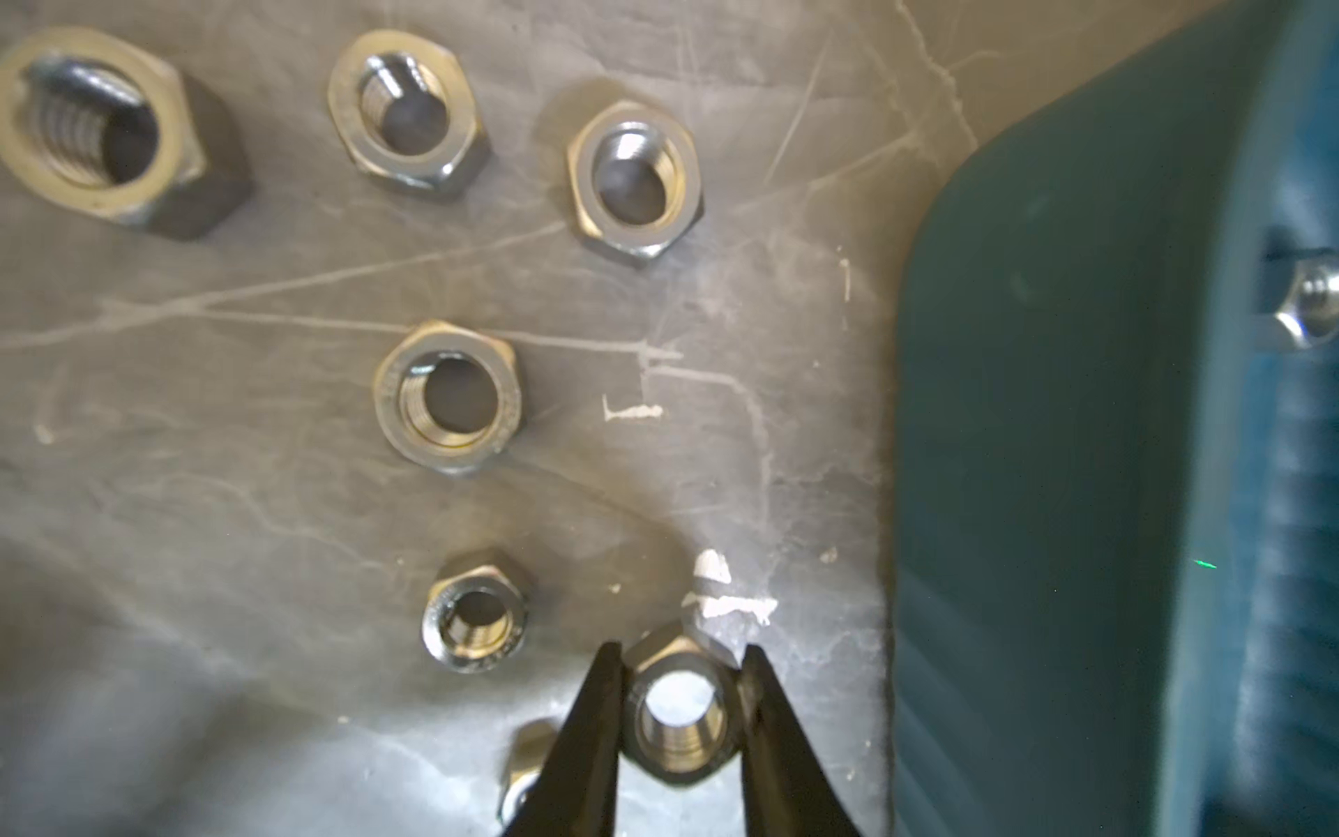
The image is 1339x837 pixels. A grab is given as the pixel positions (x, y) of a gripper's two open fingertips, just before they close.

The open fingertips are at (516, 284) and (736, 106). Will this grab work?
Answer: Yes

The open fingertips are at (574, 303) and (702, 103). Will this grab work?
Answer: Yes

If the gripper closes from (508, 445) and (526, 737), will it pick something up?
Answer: No

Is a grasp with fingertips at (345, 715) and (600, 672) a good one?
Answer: No

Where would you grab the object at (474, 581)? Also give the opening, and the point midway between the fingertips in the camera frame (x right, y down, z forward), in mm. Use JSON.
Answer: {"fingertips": [[372, 576], [577, 625]], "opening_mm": 41, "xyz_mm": [-40, 38, 96]}

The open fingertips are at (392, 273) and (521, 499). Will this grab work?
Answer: Yes

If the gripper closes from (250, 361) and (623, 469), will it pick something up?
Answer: Yes

